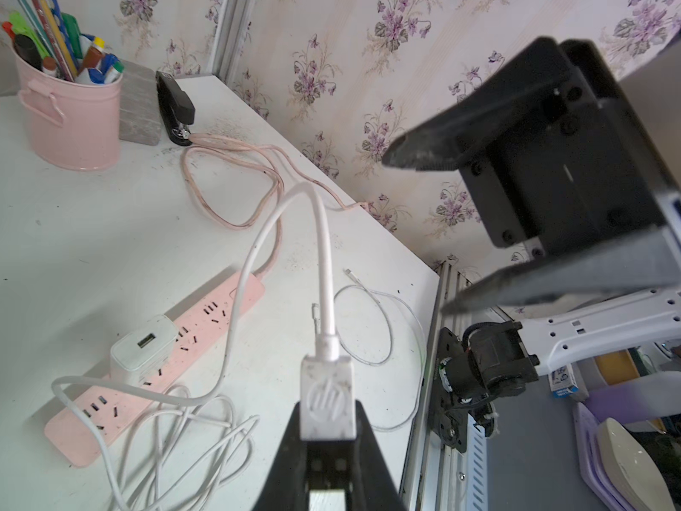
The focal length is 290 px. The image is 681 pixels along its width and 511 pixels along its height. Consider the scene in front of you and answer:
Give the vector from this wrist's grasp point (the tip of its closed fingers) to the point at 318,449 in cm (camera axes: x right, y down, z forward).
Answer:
(-0.2, -0.3, -2.1)

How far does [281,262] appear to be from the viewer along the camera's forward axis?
462 mm

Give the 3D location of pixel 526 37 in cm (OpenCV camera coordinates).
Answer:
(32.4, -35.6, 50.9)

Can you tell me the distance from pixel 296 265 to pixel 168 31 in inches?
20.05

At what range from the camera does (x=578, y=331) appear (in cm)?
38.4

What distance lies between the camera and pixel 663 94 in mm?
112

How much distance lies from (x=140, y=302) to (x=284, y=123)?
22.56 inches

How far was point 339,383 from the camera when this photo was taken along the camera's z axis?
0.08 metres

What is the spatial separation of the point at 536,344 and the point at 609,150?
361 mm

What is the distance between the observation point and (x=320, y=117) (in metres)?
0.70

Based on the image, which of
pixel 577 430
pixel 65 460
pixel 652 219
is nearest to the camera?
pixel 652 219

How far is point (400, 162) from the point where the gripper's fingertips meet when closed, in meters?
0.10

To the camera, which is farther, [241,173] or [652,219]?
[241,173]

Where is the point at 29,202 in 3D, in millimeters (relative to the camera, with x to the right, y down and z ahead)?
(-353, -57, 310)

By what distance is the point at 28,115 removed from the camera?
1.010 feet

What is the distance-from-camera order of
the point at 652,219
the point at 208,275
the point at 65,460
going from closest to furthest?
the point at 652,219
the point at 65,460
the point at 208,275

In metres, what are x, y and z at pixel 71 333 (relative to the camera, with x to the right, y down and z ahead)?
(-0.262, 0.071, 0.269)

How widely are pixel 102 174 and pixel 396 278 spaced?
1.698 feet

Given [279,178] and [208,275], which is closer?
[208,275]

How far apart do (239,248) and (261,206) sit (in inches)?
3.85

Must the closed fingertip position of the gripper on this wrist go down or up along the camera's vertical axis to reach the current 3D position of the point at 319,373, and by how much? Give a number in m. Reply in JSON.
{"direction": "up", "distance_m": 0.020}

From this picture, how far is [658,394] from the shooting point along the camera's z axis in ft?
2.03

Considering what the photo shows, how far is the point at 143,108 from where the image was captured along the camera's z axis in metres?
0.43

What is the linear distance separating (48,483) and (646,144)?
0.42 m

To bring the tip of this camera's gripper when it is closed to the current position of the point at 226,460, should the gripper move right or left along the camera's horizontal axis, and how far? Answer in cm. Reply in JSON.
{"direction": "left", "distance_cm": 11.0}

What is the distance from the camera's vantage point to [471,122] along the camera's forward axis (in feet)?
0.39

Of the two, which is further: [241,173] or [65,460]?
[241,173]
